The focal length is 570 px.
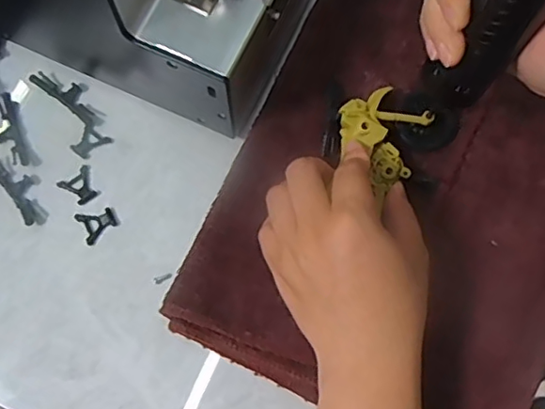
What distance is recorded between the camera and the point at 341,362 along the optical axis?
0.277 m

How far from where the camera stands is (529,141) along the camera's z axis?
354 millimetres

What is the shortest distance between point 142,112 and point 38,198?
0.082 meters

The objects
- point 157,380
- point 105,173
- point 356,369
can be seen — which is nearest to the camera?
point 356,369

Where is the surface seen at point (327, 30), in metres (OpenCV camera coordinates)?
(0.036, -0.112, 0.369)

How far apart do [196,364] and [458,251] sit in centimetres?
16.6

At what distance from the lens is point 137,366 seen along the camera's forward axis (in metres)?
0.324

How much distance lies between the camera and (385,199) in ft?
1.072

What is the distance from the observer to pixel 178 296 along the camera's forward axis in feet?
1.042

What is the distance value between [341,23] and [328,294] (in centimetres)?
18.7

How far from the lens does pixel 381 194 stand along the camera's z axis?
1.076 feet

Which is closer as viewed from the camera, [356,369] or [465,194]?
[356,369]

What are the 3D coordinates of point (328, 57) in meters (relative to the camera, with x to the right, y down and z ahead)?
(0.036, -0.093, 0.362)

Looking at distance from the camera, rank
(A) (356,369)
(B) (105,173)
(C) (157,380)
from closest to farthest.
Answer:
(A) (356,369) < (C) (157,380) < (B) (105,173)

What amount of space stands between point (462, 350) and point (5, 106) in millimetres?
312

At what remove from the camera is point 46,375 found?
321 mm

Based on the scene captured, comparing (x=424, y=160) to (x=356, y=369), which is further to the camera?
(x=424, y=160)

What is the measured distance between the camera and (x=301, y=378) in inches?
12.33

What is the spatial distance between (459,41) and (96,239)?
229 mm

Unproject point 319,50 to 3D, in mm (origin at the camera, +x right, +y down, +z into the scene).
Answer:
(30, -98, 364)

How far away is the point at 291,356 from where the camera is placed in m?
0.313

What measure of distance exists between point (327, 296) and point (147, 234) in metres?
0.123

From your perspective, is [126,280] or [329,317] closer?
[329,317]
